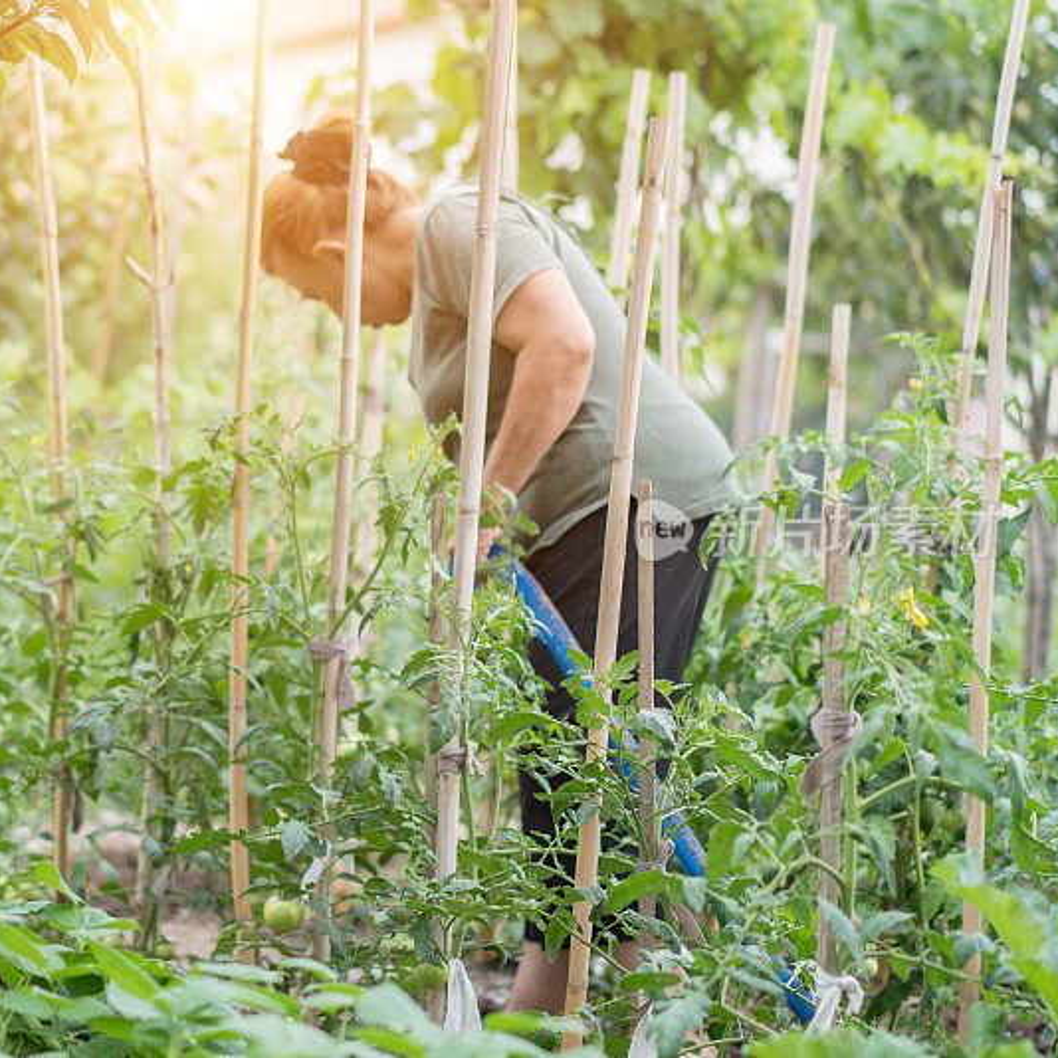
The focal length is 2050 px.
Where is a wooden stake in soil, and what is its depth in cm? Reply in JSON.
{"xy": [619, 553], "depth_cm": 263.6}
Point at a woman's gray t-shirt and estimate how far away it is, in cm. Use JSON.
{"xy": [591, 428], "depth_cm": 316.5}
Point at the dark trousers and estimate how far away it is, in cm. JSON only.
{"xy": [581, 619], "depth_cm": 322.0}
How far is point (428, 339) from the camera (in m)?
3.249
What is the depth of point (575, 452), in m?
3.176
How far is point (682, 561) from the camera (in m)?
3.216
